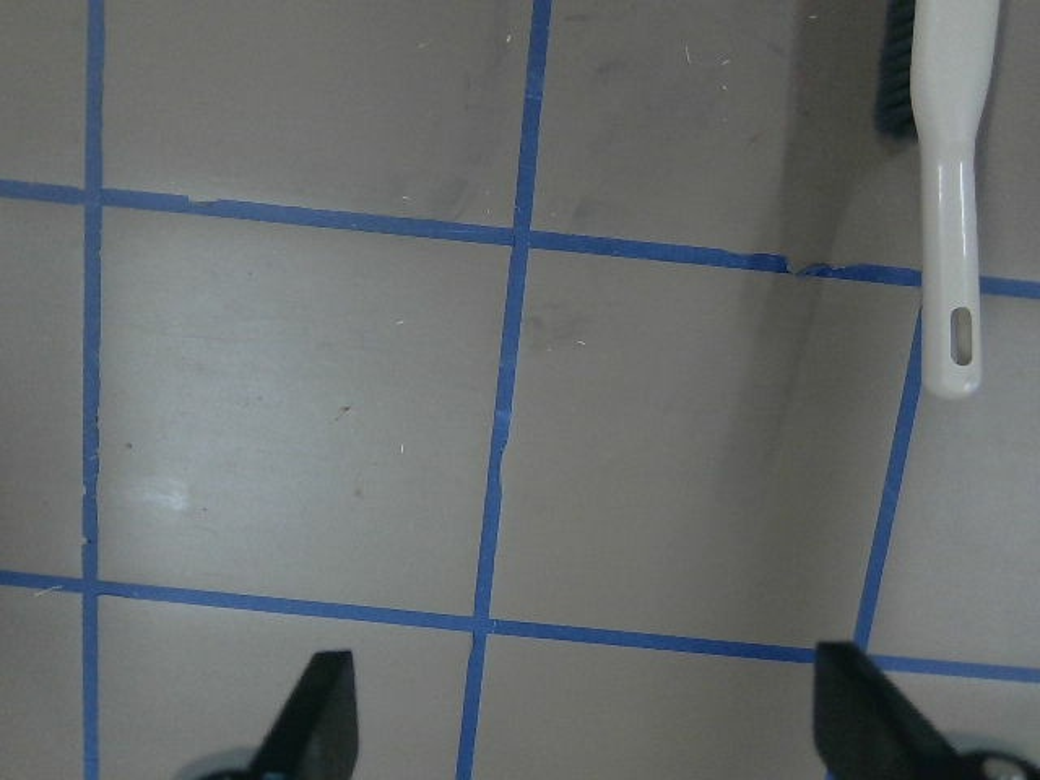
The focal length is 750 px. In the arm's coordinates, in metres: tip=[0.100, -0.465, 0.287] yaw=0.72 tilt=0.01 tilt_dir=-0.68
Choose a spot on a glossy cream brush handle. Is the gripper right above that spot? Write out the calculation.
Glossy cream brush handle: pixel (954, 31)
Going straight down, the gripper lands at: (546, 436)
Gap right in the image: about 0.197 m
Gap up in the image: about 0.200 m
Image right, in the arm's axes = (cos(yaw), sin(yaw)) = (cos(0.72), sin(0.72)) = (0.752, 0.659)
Image up, in the arm's axes = (-sin(yaw), cos(yaw)) = (-0.659, 0.752)
Move = gap right * image right + gap up * image up = 0.197 * (0.752, 0.659) + 0.200 * (-0.659, 0.752) = (0.016, 0.280) m
Goal = tip + move = (0.100, -0.465) + (0.016, 0.280) = (0.116, -0.185) m
Length of the move = sqrt(0.016^2 + 0.280^2) = 0.280 m
Lined up (within 0.02 m)? 0.280 >= 0.02, so no
